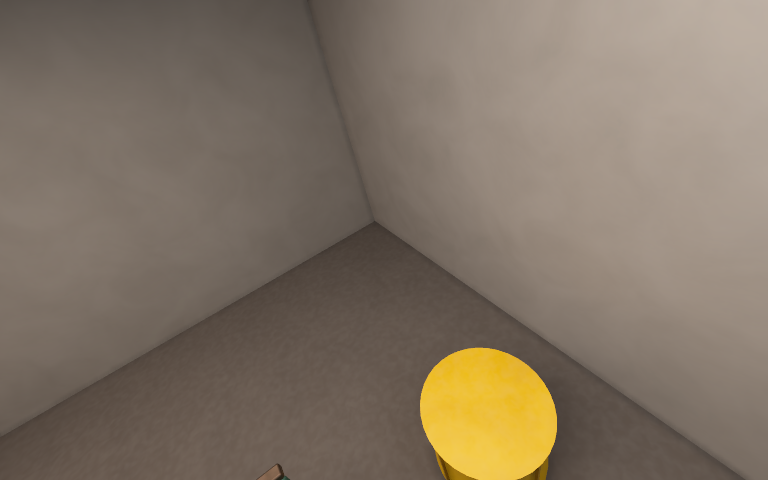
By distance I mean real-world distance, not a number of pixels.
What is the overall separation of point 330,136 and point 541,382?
221.5 centimetres

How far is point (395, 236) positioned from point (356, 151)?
0.82m

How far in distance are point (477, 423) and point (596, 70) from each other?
1.26 metres

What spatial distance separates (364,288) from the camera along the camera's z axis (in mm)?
2533

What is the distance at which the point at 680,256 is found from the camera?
1030 millimetres

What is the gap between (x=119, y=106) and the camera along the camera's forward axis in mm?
1879

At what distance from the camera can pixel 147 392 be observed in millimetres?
2239

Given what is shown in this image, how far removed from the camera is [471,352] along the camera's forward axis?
1.47 meters

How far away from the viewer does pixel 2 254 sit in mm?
1866

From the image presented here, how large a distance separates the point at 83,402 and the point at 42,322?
2.146 ft

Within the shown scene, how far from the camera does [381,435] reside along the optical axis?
166.8 centimetres

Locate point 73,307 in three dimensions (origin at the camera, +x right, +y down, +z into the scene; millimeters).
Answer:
(-2060, 448, 2160)

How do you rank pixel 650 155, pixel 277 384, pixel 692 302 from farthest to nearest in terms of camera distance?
pixel 277 384
pixel 692 302
pixel 650 155

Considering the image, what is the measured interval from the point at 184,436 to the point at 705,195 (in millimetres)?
2634

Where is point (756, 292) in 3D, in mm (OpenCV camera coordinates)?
(1042, 147, 911)

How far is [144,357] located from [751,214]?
3.40 metres

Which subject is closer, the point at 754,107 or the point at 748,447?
the point at 754,107

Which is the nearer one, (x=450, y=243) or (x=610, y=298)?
(x=610, y=298)

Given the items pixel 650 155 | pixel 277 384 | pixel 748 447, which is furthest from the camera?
pixel 277 384

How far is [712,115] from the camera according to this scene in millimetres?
803

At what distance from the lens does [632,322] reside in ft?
4.29

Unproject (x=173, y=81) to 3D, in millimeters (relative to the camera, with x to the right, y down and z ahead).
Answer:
(-1270, -956, 1965)

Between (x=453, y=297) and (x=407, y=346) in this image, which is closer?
(x=407, y=346)
